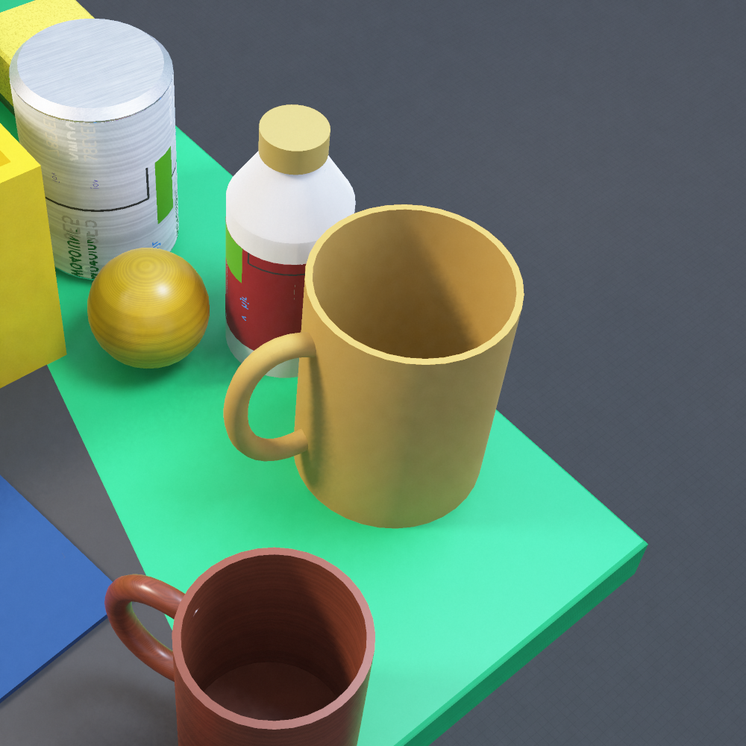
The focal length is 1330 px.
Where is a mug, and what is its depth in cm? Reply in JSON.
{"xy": [257, 649], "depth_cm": 52.9}
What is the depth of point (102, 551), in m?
0.569
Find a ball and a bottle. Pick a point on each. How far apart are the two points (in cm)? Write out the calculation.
Ball: at (148, 308), depth ≈ 59.4 cm
Bottle: at (278, 227), depth ≈ 56.8 cm
Gap across the image ≈ 6.9 cm
Depth gap = 59.4 - 56.8 = 2.6 cm
Straight-line distance = sqrt(gap across the image^2 + depth gap^2) = sqrt(6.9^2 + 2.6^2) = 7.4 cm
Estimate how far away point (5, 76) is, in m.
0.724
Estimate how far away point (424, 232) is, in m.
0.567
